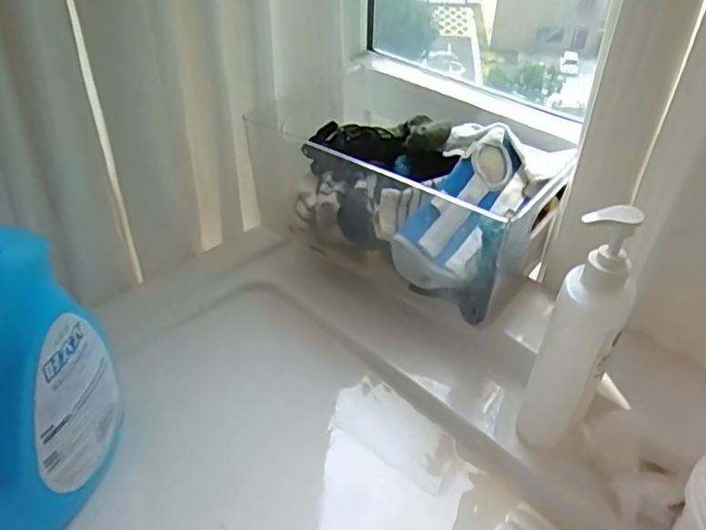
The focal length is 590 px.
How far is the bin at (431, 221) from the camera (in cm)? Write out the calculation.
Opposite edges: (243, 120), (551, 232)
True size ≈ 38.2 cm
Size in pixels = √((551 − 243)² + (232 − 120)²) = 328 px
Depth = focal length × true size ÷ size in pixels = 590 × 38.2 ÷ 328 = 68.7 cm
